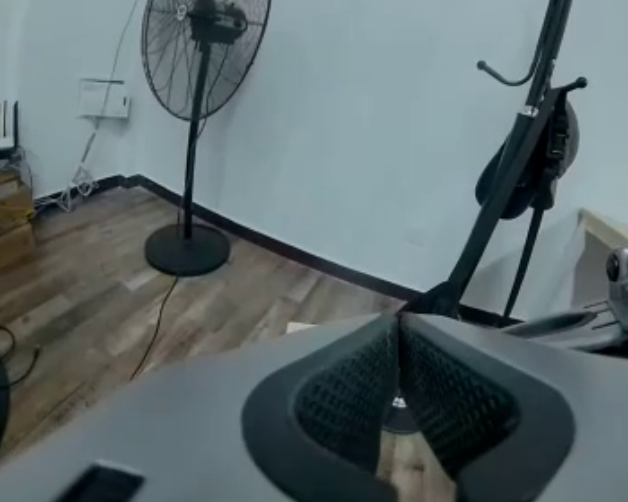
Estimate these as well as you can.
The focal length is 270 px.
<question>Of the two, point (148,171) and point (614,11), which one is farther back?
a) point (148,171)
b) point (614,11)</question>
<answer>a)</answer>
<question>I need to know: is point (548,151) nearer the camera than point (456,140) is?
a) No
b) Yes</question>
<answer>b)</answer>
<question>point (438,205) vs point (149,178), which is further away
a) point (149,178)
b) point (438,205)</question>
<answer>a)</answer>
